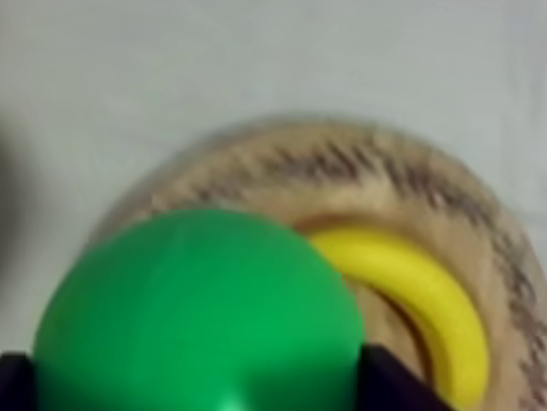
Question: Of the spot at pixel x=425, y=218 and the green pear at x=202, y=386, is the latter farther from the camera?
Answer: nope

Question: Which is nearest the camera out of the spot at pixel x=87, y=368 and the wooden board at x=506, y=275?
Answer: the spot at pixel x=87, y=368

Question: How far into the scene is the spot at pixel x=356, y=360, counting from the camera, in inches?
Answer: roughly 5.2 in

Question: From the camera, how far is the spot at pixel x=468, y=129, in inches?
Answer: roughly 18.8 in

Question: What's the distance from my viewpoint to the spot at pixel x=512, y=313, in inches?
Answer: roughly 18.6 in

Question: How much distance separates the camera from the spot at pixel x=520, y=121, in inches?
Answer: roughly 19.4 in

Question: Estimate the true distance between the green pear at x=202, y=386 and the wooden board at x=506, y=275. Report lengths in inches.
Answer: roughly 15.4 in

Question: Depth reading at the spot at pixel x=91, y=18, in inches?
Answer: roughly 15.8 in

